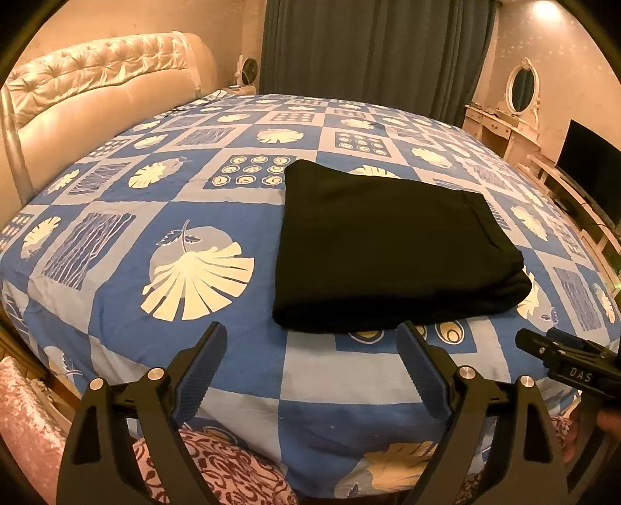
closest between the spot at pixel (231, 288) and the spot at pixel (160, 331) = The spot at pixel (160, 331).
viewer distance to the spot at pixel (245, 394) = 15.4 cm.
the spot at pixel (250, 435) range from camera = 14.4 cm.
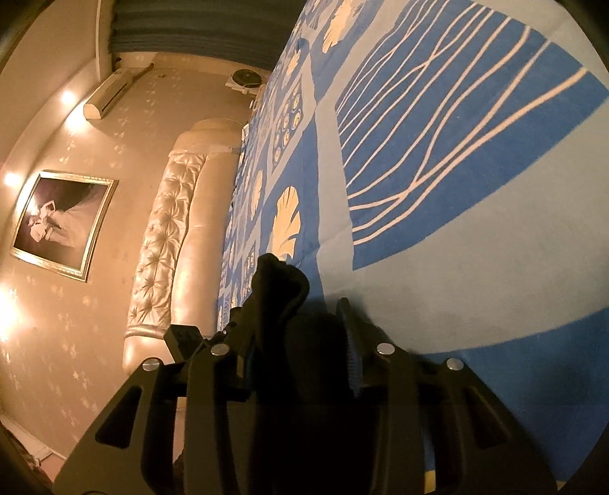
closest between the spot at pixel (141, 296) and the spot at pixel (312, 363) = The spot at pixel (312, 363).
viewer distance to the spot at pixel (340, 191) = 13.9 cm.
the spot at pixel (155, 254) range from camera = 122.2 cm.
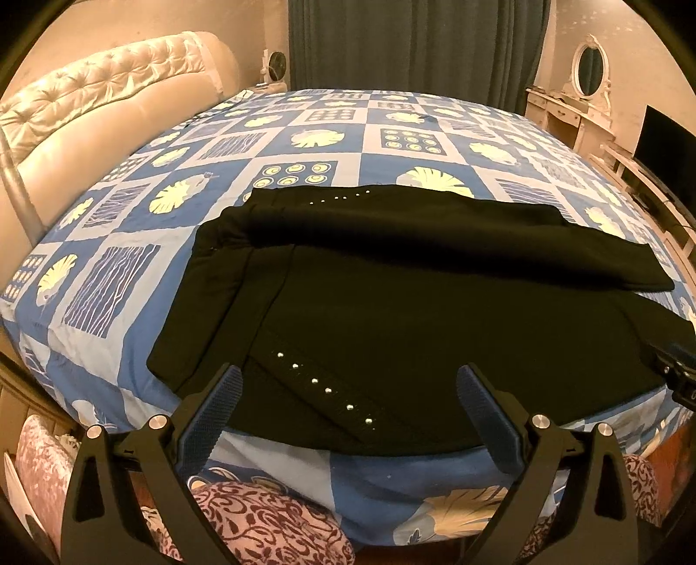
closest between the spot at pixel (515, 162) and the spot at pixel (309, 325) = The spot at pixel (309, 325).
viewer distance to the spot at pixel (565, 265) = 25.0 cm.
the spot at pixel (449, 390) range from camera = 18.0 cm.
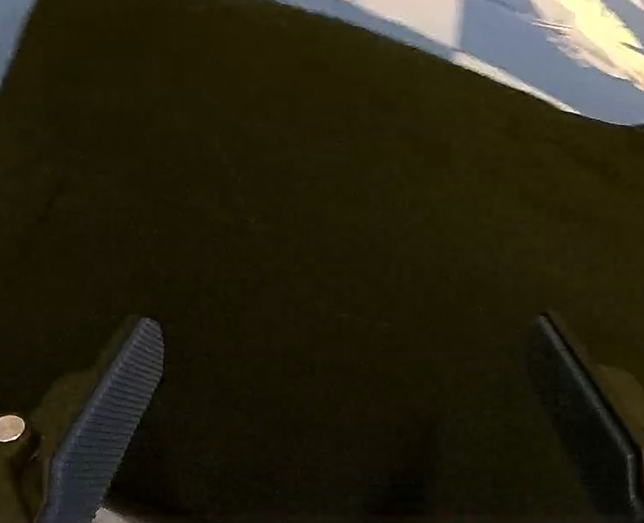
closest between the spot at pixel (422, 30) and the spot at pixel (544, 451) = The spot at pixel (544, 451).
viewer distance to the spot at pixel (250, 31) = 17.7 cm.
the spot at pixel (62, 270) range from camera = 13.6 cm.
